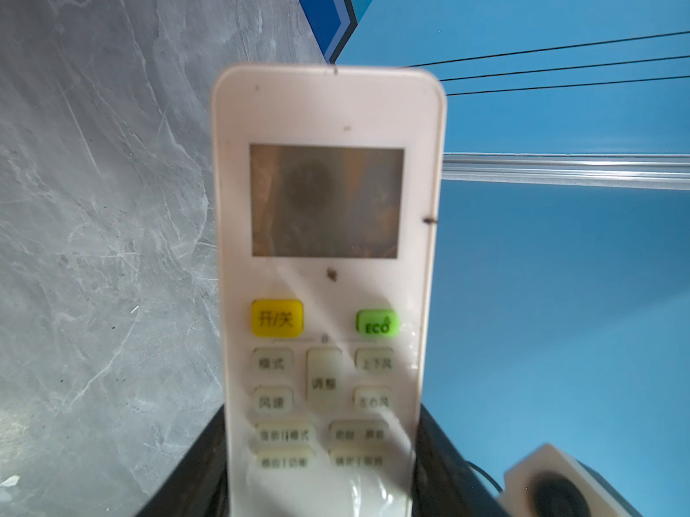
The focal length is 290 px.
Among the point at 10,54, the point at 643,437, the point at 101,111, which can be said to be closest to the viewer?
the point at 10,54

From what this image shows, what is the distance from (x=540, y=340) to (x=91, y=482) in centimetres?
71.2

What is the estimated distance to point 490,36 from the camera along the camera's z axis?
0.44 metres

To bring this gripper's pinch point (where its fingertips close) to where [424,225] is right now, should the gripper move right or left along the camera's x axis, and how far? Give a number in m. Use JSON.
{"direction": "right", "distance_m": 0.028}

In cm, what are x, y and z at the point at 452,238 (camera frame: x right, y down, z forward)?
(25.0, -4.7, 70.6)

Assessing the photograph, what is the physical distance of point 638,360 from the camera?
557 mm

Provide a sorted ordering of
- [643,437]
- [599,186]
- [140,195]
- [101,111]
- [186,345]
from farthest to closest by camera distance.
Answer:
[599,186] → [643,437] → [186,345] → [140,195] → [101,111]

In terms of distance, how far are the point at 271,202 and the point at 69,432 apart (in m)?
0.31

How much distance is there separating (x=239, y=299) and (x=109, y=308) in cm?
25.3

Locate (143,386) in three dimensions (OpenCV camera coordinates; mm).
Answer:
(-209, 124, 286)

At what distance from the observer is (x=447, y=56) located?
47.7 centimetres

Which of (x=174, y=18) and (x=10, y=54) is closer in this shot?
(x=10, y=54)

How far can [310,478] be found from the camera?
8.3 cm

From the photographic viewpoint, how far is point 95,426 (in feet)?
0.81

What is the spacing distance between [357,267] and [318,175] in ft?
0.08

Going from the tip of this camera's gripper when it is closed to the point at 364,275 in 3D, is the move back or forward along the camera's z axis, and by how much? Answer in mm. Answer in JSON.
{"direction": "back", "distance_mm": 19}

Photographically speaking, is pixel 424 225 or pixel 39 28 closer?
pixel 424 225

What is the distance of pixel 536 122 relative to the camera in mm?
570

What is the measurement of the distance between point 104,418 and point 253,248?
30.7 cm

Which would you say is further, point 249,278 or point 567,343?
point 567,343

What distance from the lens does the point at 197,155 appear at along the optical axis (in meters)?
0.30

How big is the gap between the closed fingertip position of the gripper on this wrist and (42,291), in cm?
24.1

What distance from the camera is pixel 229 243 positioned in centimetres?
6.9

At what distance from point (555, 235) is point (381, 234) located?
2.332 ft

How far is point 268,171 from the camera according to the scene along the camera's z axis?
0.221 ft

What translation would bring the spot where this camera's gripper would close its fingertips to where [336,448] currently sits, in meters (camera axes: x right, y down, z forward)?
(0.006, 0.001, -0.012)

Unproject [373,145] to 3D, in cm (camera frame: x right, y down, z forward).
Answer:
(0.6, -2.5, 6.9)
